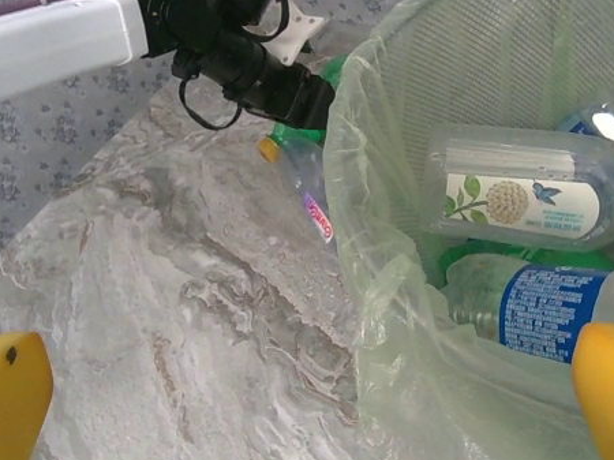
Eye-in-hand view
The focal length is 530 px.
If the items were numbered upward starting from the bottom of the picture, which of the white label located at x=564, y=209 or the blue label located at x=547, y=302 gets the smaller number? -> the blue label
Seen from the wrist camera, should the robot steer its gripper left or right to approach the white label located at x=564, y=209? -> right
